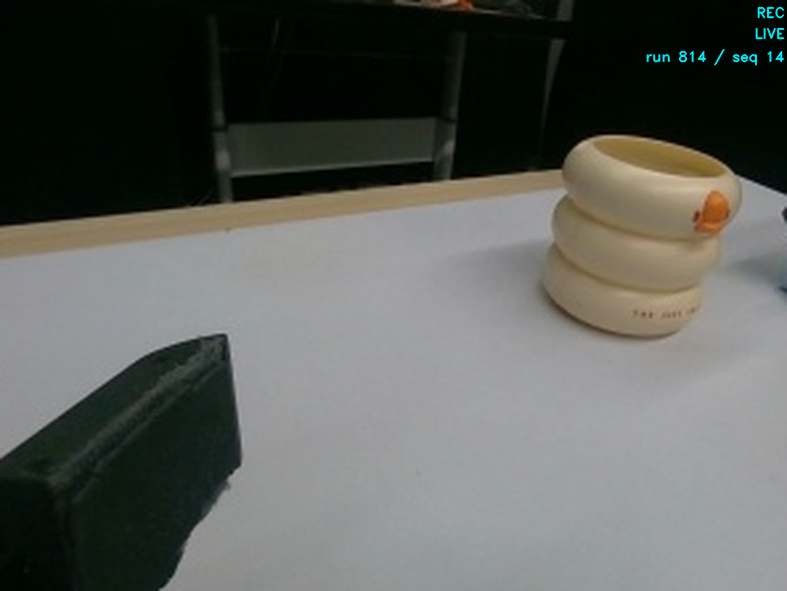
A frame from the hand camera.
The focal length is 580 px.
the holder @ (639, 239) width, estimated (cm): 9.9
